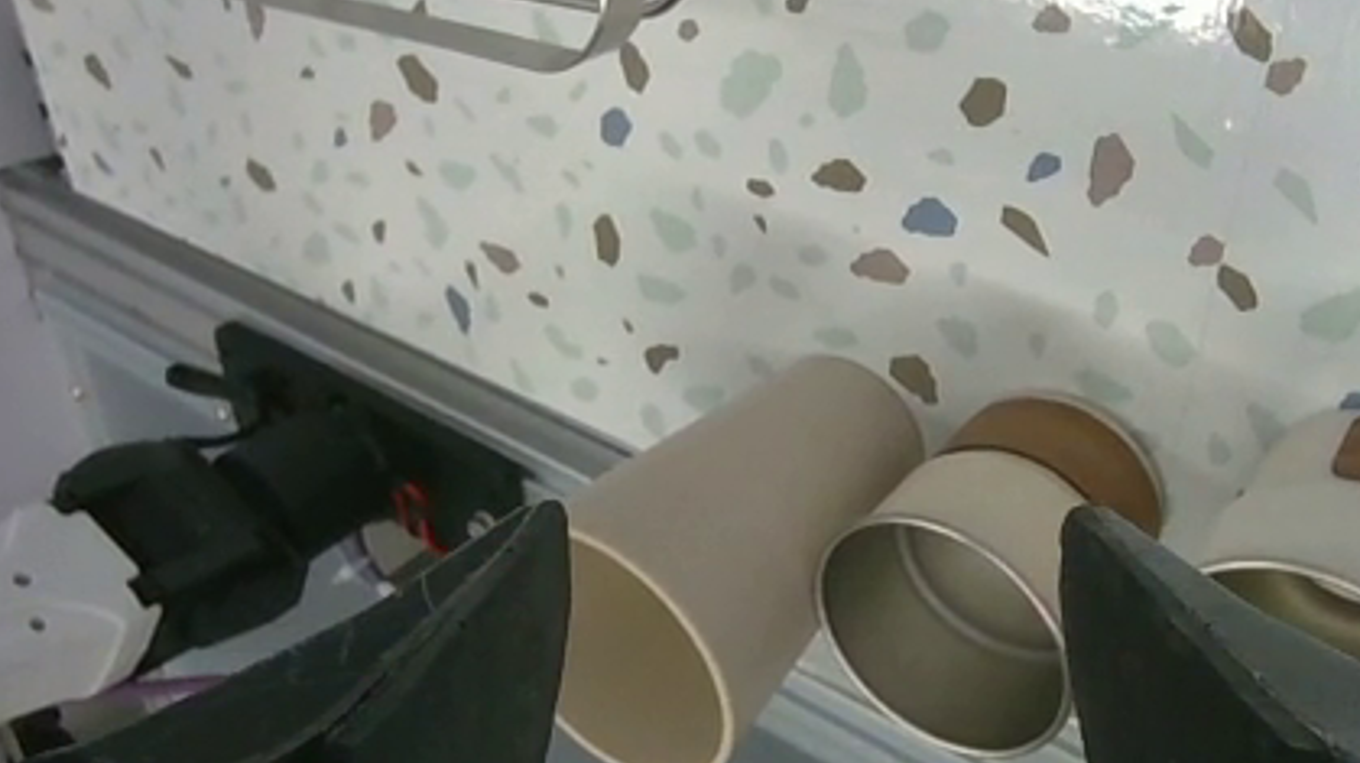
**What length does the beige tumbler located at (x=702, y=540) have (millimeters)? Just the number.**
139

**Hey, how wide's the beige tumbler located at (x=702, y=540) (millimeters)? Just the number.**
72

**Please report the distance between the lens and the beige tumbler located at (x=702, y=540). I need it in millimeters. Just the number.**
332

